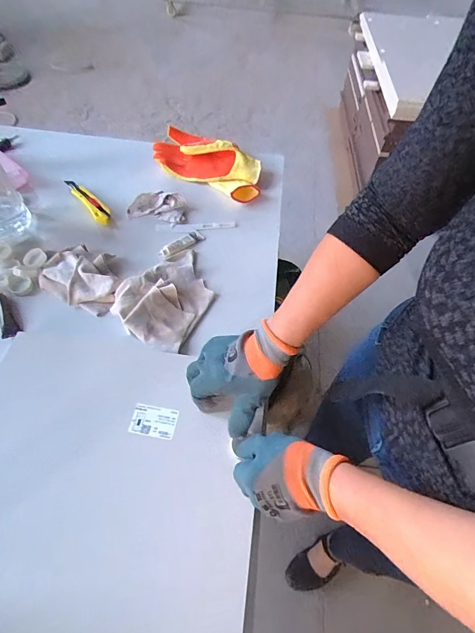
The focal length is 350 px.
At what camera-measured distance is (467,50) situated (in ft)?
0.700

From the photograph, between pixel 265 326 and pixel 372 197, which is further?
pixel 265 326

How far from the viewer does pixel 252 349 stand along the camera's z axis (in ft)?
1.426

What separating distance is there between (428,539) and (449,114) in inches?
12.63

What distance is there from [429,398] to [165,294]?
16.17 inches

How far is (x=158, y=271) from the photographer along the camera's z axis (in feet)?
2.061

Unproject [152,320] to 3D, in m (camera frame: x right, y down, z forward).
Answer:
(-0.139, 0.007, 0.568)

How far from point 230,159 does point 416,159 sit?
0.583 metres

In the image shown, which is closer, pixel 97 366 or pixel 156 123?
pixel 97 366

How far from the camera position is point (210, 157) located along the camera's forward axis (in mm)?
815

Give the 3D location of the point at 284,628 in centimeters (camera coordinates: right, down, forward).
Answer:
(14.2, 94.1, 104.4)

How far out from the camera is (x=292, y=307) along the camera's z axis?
0.426m

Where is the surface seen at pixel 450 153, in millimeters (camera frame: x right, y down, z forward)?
(158, -122, 257)

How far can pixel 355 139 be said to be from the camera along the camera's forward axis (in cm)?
214.1

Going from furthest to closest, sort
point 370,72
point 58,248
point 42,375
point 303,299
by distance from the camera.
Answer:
point 370,72
point 58,248
point 42,375
point 303,299

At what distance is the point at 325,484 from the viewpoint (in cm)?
34.9

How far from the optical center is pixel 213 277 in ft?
2.134

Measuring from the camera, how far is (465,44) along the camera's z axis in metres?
0.215

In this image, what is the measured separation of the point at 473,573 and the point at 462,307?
0.190m

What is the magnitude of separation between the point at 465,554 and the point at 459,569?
12 millimetres

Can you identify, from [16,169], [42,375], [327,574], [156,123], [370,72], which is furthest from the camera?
[156,123]

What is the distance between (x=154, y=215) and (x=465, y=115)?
60.5 cm

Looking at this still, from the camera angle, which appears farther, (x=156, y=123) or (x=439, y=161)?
(x=156, y=123)
